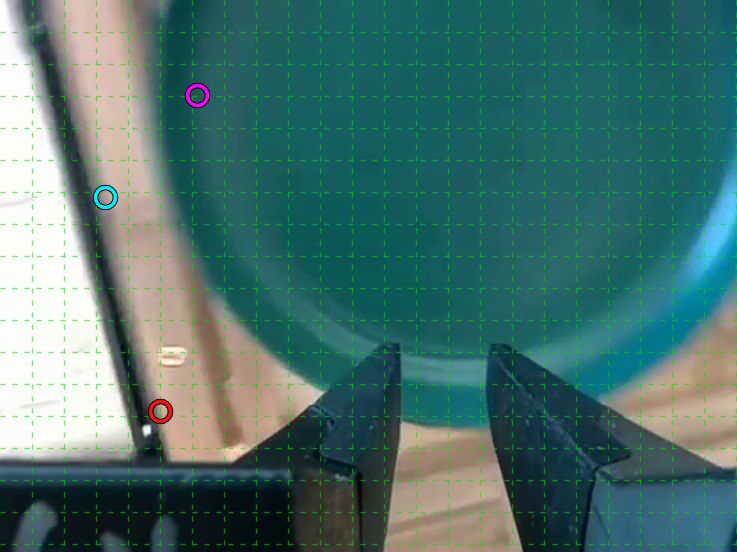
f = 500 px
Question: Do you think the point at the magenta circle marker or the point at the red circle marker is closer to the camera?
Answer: The point at the magenta circle marker

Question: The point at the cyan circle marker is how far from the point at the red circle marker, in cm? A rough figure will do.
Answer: Around 8 cm

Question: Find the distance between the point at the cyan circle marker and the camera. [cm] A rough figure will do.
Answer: Around 18 cm

